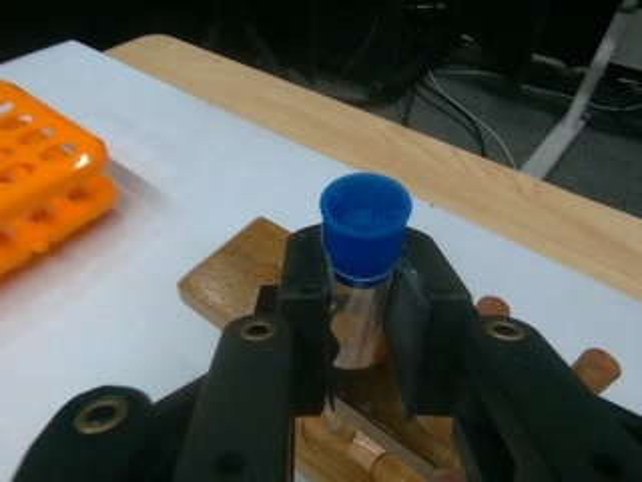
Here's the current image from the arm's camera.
Input: does the brown wooden rack at [229, 276] sit closer to the lens than the blue cap at [364, 264] does
Yes or no?
Output: No
Input: From the camera, how far is the spot at [5, 268] in cm?
Output: 21.1
Input: The blue cap at [364, 264] and the brown wooden rack at [229, 276]: distance in cm?
Output: 5.8
